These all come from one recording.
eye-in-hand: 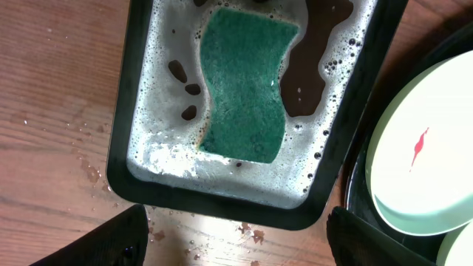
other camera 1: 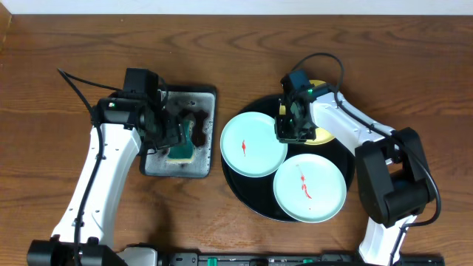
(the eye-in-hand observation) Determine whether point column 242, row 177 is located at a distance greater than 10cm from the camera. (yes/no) Yes.
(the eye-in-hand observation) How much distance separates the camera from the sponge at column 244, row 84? Somewhere near 21.0cm.
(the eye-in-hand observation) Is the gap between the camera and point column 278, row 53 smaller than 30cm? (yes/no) Yes.
